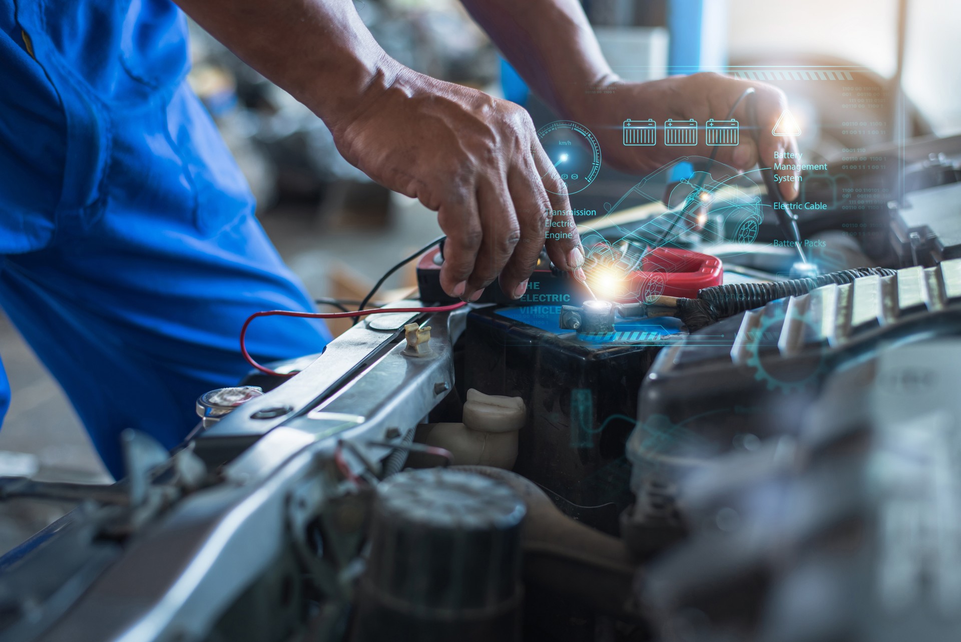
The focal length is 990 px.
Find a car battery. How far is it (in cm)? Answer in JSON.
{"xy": [568, 398], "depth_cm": 64.3}
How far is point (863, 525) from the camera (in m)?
0.433
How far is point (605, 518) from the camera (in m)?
0.647
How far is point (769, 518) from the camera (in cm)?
46.4
